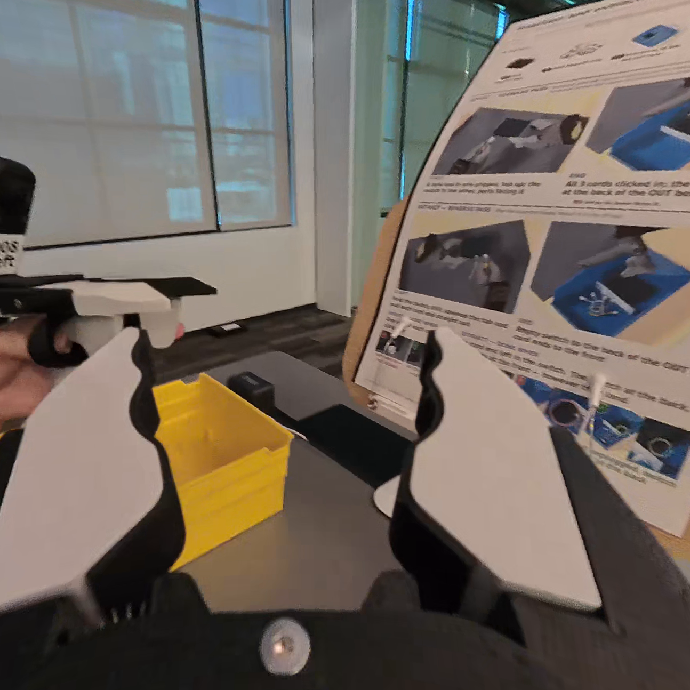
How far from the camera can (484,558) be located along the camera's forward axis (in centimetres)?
6.6

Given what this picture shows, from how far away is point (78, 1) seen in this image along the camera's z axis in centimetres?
223.4

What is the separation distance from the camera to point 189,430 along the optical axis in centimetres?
57.9

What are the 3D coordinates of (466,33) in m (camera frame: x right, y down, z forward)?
(1.182, -3.174, 4.601)

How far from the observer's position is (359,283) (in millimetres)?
3996

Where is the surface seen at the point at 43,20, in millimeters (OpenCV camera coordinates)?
(-1649, -1764, 2144)

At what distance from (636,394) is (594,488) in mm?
284

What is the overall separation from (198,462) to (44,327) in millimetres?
358

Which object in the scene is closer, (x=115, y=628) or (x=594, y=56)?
(x=115, y=628)

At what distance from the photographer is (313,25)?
3.218 m

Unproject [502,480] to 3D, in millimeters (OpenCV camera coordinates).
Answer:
(27, 24, 80)

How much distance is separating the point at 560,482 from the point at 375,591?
0.132 feet

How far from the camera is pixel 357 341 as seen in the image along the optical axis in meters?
0.491

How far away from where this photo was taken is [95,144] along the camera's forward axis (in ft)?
8.100

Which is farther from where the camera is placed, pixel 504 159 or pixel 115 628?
pixel 504 159

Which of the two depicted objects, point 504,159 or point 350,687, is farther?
point 504,159

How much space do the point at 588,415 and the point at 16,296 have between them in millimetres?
390

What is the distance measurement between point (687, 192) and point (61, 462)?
1.283ft

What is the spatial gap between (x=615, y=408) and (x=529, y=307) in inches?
3.79

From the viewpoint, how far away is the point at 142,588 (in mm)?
67

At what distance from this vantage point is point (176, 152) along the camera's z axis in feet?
9.292
